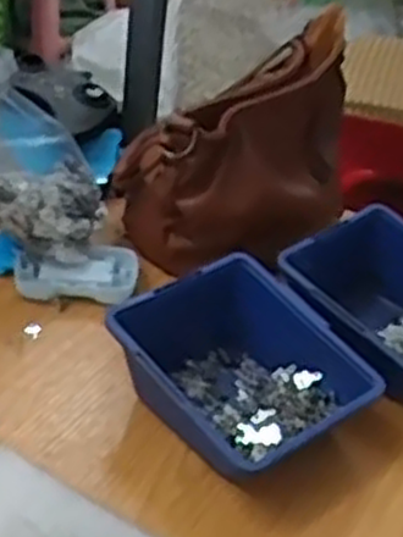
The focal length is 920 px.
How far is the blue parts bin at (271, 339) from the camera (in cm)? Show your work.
Opposite edges: (158, 287), (314, 439)
Physical size: about 13.7 cm
Apparent size = sqrt((314 - 158)^2 + (439 - 287)^2) = 218 px
Distance = focal length * physical size / apparent size = 920 * 13.7 / 218 = 57.8 cm
